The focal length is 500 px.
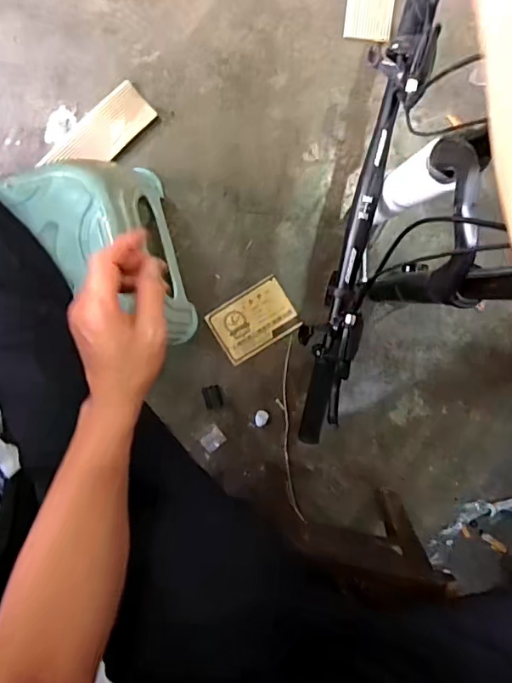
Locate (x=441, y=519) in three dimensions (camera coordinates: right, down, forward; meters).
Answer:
(0.312, 0.298, 0.853)

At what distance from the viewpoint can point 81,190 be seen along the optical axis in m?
0.574

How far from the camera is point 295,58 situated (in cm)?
76.8

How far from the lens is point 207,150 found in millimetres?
771

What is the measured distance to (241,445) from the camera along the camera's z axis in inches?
32.60

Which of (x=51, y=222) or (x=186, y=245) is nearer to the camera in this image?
(x=51, y=222)

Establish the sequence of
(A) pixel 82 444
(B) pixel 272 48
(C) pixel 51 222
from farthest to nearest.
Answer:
(B) pixel 272 48 → (C) pixel 51 222 → (A) pixel 82 444

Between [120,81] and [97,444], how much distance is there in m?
0.616

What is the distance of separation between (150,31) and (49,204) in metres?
0.384

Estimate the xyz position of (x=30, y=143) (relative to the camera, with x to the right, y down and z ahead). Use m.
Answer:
(-0.361, -0.317, 0.788)

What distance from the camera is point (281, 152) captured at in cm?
77.7

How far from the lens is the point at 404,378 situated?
819 mm

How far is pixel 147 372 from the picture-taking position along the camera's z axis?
16.66 inches

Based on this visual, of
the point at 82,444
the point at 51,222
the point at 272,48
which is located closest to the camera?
the point at 82,444

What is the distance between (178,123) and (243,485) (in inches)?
23.08

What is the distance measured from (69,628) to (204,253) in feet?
1.805

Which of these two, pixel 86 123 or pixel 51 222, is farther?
pixel 86 123

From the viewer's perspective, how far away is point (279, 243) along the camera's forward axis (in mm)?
793

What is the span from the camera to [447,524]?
2.771 ft

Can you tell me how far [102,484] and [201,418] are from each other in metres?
0.406

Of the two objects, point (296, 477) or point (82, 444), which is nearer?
point (82, 444)

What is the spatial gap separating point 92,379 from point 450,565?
0.684m

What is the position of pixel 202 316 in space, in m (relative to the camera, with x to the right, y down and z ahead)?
(-0.086, -0.040, 0.800)
